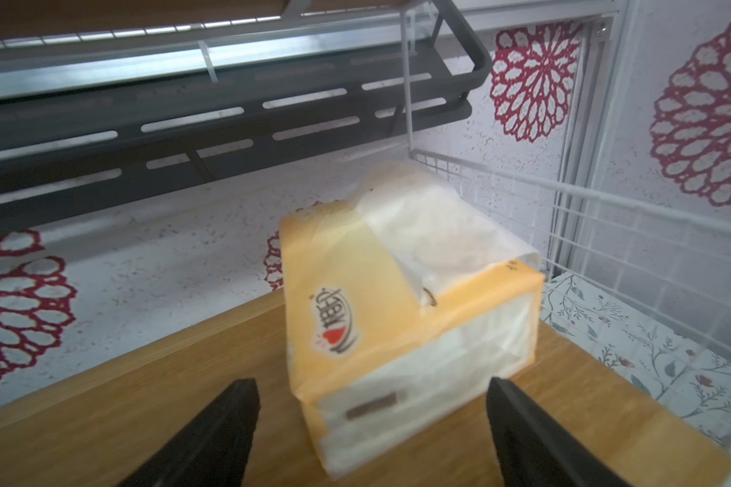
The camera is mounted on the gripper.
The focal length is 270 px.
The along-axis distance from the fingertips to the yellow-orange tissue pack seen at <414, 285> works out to 2.9 centimetres.
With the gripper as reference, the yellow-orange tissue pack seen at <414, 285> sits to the right.
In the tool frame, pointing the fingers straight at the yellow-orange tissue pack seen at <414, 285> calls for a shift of 1.6 centimetres right and 2.4 centimetres up.
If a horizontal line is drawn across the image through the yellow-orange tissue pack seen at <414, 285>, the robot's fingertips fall below it.
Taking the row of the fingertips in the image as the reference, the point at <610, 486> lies below it.
